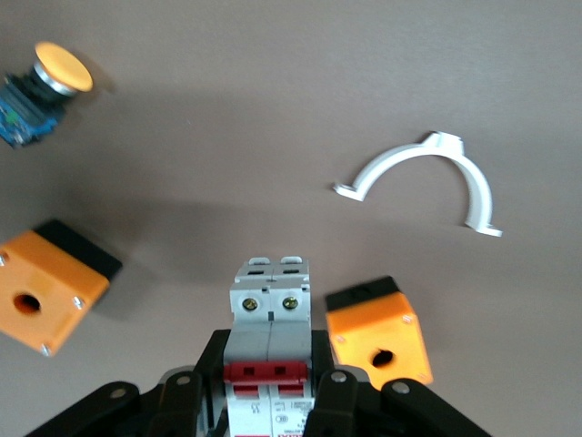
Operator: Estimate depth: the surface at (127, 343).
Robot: Measured from the camera, the surface at (127, 343) is 0.370 m away.
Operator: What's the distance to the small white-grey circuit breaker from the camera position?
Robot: The picture puts the small white-grey circuit breaker at a depth of 0.143 m.
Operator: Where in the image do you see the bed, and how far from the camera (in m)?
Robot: I can't spot any bed.
